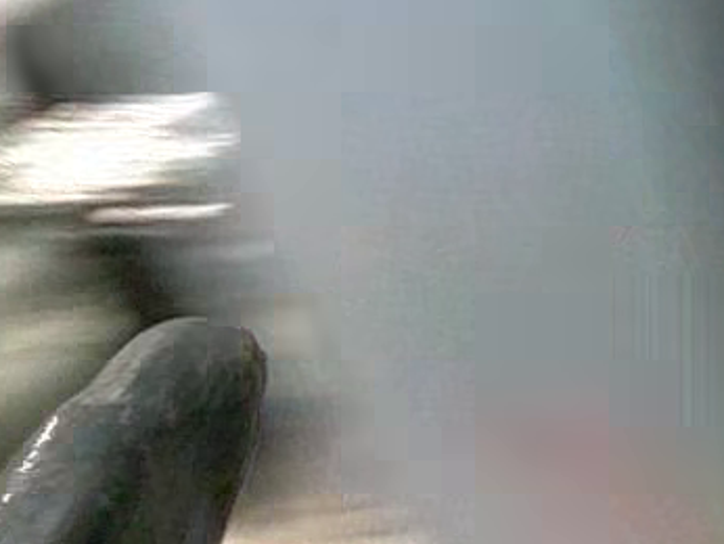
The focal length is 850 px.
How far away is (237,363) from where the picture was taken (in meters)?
0.093

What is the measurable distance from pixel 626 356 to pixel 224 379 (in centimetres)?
4.5

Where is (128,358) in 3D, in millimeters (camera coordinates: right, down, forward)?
(-24, 9, 90)

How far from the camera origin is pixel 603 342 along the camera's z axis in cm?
9.5

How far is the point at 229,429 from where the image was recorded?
0.091 metres

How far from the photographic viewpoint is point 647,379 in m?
0.093

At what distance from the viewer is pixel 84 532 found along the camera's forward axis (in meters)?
0.064

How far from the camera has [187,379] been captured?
85 millimetres

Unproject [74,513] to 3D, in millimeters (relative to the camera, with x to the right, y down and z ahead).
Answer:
(-21, 18, 65)

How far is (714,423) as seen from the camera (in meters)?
0.088

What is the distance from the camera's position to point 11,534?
63 millimetres

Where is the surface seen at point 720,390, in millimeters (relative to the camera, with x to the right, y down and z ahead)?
(39, 13, 87)

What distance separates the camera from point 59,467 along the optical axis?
0.227 feet
